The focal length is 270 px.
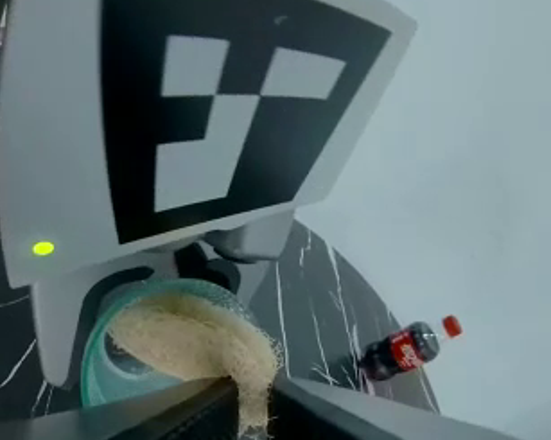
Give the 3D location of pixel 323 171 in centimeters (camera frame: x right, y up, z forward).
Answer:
(1.8, 1.8, 9.8)

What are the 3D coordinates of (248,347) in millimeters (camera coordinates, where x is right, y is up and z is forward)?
(-9, -43, 85)

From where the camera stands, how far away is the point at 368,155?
735mm

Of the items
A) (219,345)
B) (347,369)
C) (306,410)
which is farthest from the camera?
(347,369)

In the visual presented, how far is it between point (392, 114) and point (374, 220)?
29.1cm

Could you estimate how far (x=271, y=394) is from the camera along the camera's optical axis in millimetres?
73

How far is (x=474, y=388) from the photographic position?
0.603 meters

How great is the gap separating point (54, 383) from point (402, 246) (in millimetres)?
764

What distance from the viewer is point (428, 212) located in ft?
2.182

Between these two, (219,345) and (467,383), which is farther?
(467,383)

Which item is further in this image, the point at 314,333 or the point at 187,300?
the point at 314,333

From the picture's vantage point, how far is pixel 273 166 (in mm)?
79

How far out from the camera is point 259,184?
8.2 cm

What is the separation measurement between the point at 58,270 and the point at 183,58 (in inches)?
2.36

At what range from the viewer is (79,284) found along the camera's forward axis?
0.100m

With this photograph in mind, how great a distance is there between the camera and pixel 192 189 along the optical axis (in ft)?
0.222

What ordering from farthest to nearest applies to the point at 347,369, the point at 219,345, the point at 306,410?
the point at 347,369
the point at 219,345
the point at 306,410

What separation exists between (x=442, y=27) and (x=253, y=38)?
2.706ft

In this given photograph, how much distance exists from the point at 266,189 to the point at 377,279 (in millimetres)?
754

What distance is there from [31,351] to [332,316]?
16.04 inches

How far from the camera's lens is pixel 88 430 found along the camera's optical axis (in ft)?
0.124

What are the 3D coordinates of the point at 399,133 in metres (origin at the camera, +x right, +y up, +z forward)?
(0.328, 0.230, 0.683)

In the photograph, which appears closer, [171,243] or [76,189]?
[76,189]
